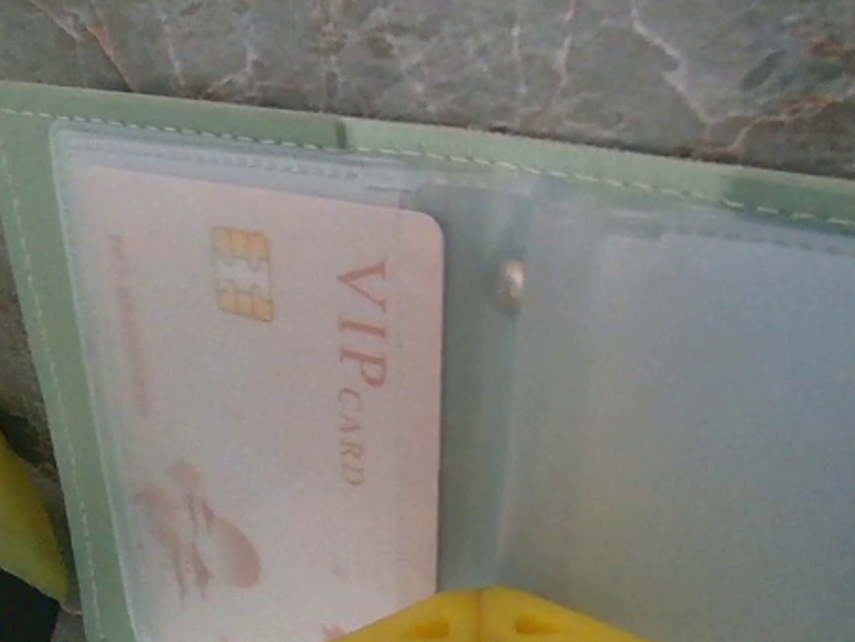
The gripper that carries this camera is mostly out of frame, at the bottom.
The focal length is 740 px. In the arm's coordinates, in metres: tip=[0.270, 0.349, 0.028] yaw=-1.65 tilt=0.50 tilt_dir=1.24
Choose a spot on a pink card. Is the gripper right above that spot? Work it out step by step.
Pink card: at (275, 428)
Going straight down, the gripper lands at: (513, 581)
Error right in the image ≈ -0.038 m
Error up in the image ≈ 0.016 m
Image right, in the arm's axes = (cos(yaw), sin(yaw)) = (cos(-1.65), sin(-1.65)) = (-0.079, -0.997)
Image up, in the arm's axes = (-sin(yaw), cos(yaw)) = (0.997, -0.079)
Move = error right × image right + error up × image up = -0.038 × (-0.079, -0.997) + 0.016 × (0.997, -0.079) = (0.019, 0.037) m
Goal = tip + move = (0.270, 0.349) + (0.019, 0.037) = (0.289, 0.386) m
Distance to move = √(0.019² + 0.037²) = 0.042 m
Lined up (within 0.02 m)? 0.042 ≥ 0.02, so no
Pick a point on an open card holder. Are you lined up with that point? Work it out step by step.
Open card holder: at (174, 123)
Going straight down, the gripper lands at: (513, 581)
Error right in the image ≈ -0.051 m
Error up in the image ≈ 0.059 m
Image right, in the arm's axes = (cos(yaw), sin(yaw)) = (cos(-1.65), sin(-1.65)) = (-0.079, -0.997)
Image up, in the arm's axes = (-sin(yaw), cos(yaw)) = (0.997, -0.079)
Move = error right × image right + error up × image up = -0.051 × (-0.079, -0.997) + 0.059 × (0.997, -0.079) = (0.063, 0.046) m
Goal = tip + move = (0.270, 0.349) + (0.063, 0.046) = (0.333, 0.395) m
Distance to move = √(0.063² + 0.046²) = 0.078 m
Lined up (within 0.02 m)? 0.078 ≥ 0.02, so no
